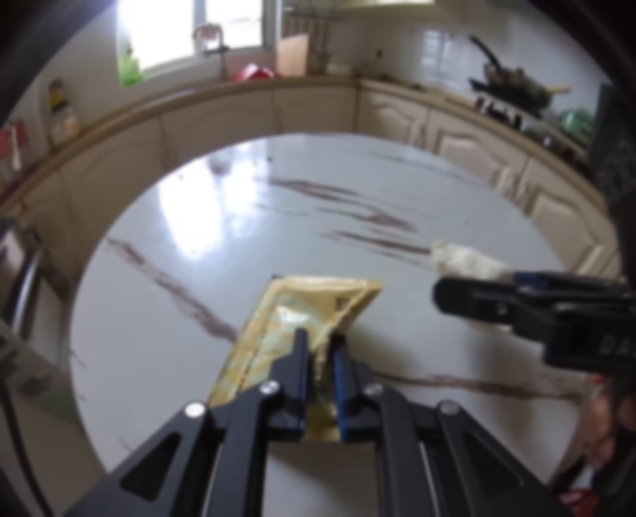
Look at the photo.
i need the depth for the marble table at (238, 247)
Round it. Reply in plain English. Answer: The range from the camera to the marble table at (238, 247) is 10 inches.
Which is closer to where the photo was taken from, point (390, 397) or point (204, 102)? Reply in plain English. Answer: Between point (204, 102) and point (390, 397), the nearer to the camera turns out to be point (390, 397).
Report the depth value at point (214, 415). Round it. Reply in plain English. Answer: The depth of point (214, 415) is 3 inches.
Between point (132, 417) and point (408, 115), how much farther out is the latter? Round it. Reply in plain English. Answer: Point (408, 115) is farther from the camera than point (132, 417) by 29 inches.
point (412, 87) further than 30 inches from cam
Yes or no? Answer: yes
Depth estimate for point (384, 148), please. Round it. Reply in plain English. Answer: The camera sees point (384, 148) at a depth of 18 inches.
